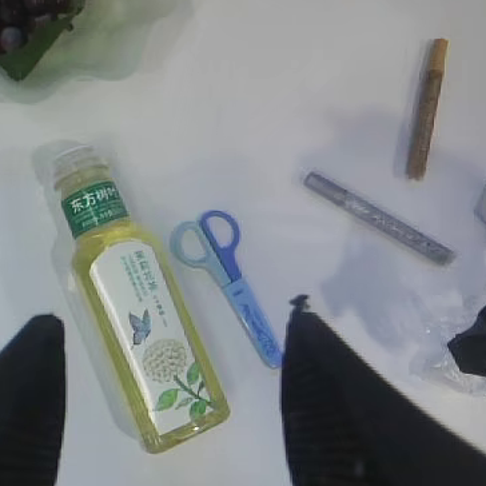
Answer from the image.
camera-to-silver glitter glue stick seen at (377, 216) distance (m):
0.513
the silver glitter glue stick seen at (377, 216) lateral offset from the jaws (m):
right 0.161
